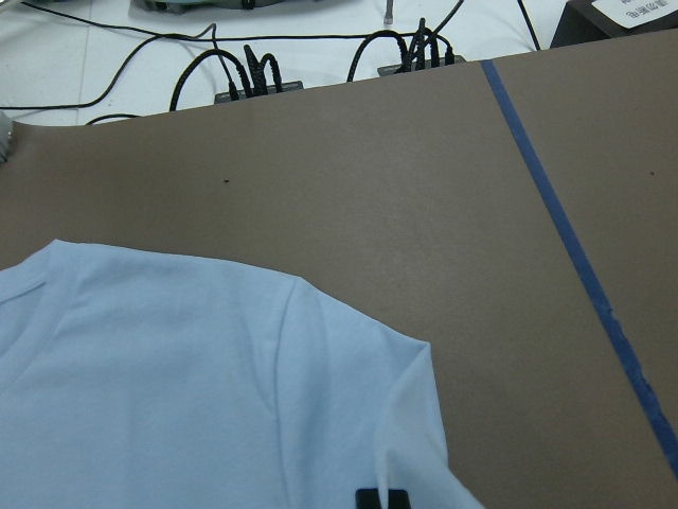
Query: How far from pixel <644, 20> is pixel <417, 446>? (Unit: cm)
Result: Looks like 47.7 cm.
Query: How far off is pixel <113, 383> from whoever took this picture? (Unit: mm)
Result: It's 279 mm away.
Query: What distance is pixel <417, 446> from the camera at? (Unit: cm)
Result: Somewhere near 20.1 cm.
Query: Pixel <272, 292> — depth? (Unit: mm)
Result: Approximately 297 mm.
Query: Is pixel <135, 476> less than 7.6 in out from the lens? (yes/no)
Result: no
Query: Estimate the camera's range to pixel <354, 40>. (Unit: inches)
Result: It's roughly 22.6 in from the lens.
